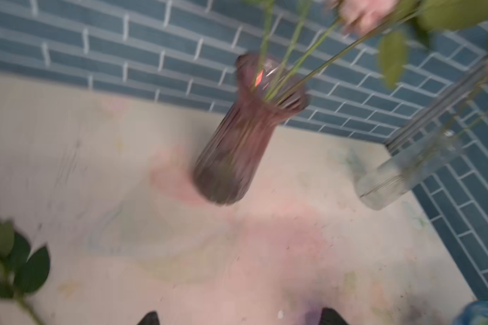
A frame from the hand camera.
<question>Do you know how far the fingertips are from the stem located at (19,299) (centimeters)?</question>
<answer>30.4</answer>
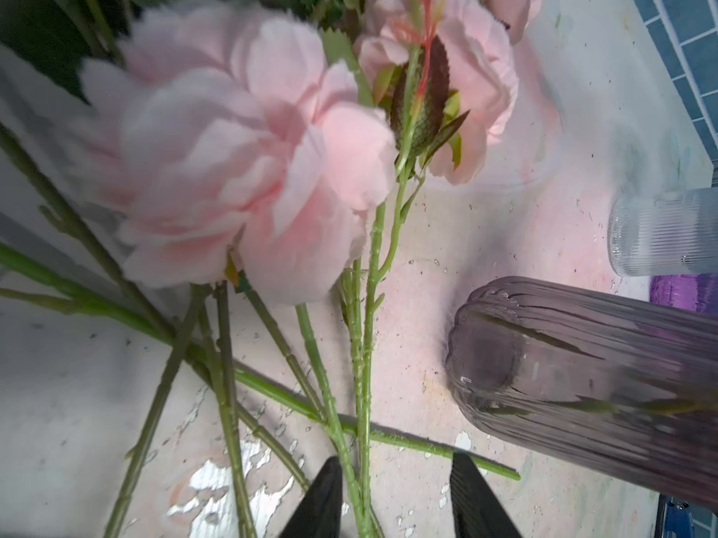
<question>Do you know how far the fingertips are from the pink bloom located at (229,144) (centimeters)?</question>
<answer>9.2</answer>
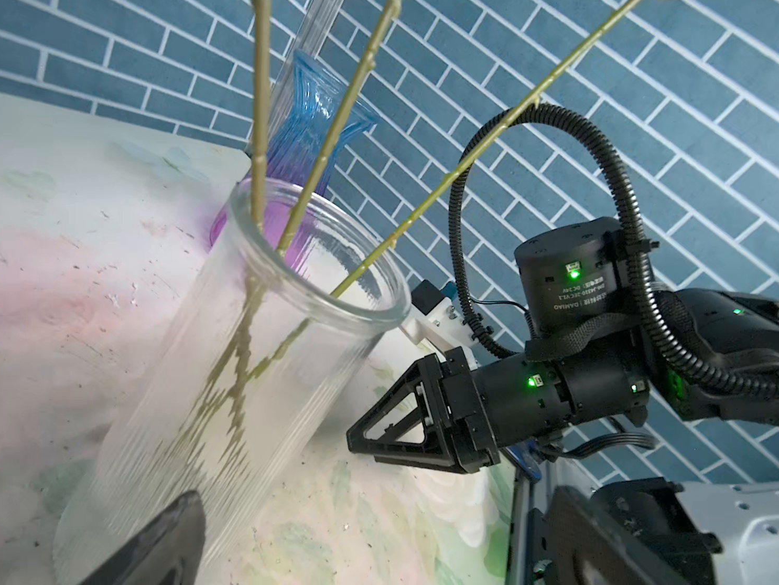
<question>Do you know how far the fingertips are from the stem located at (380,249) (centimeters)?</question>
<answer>7.7</answer>
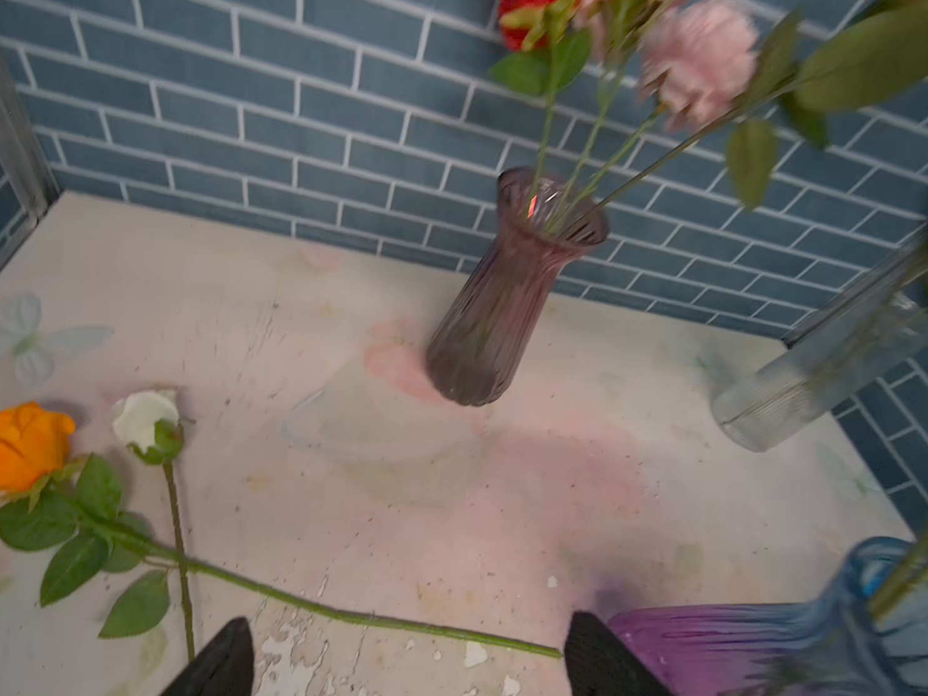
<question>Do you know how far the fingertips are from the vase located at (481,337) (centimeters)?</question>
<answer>35.3</answer>
